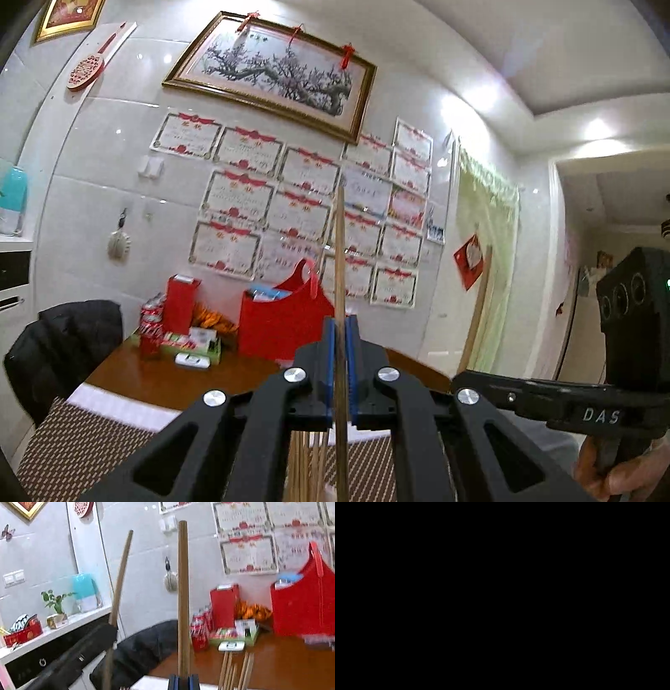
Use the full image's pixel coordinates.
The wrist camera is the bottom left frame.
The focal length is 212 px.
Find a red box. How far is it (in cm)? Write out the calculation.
Pixel: (225, 605)
Opposite edges: (211, 608), (236, 607)
Span in pixels = √((236 - 211)² + (608 - 607)²) = 25 px
True span ≈ 11.5 cm
Depth = focal length × true span / span in pixels = 212 × 11.5 / 25 = 97.5 cm
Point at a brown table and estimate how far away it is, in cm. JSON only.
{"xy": [302, 667], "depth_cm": 57.6}
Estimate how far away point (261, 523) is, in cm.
85.1
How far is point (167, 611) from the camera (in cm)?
128.1
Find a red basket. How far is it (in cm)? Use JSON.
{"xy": [317, 608], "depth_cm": 69.0}
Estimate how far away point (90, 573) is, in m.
1.456
